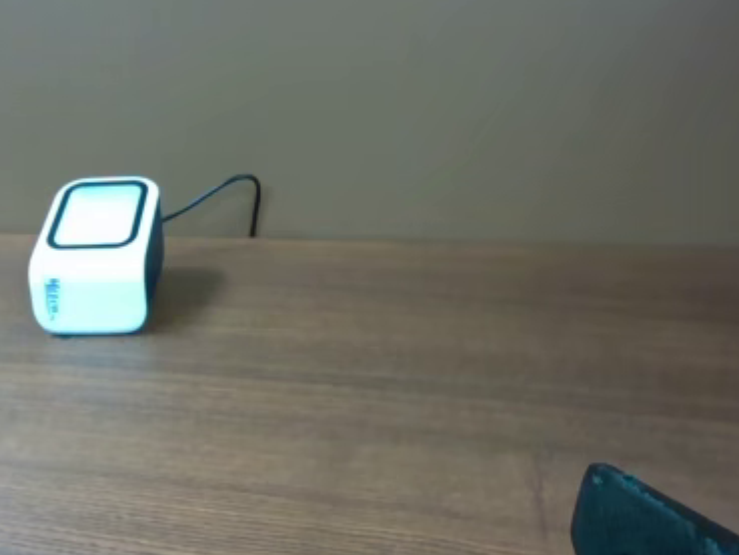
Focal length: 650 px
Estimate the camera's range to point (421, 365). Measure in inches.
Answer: 17.8 inches
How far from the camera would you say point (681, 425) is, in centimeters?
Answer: 41.0 centimeters
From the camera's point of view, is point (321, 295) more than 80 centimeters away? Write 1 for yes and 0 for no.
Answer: 0
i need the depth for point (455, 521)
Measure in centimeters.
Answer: 33.5 centimeters
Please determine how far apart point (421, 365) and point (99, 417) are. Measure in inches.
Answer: 8.4 inches
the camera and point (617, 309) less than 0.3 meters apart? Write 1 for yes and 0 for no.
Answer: 0
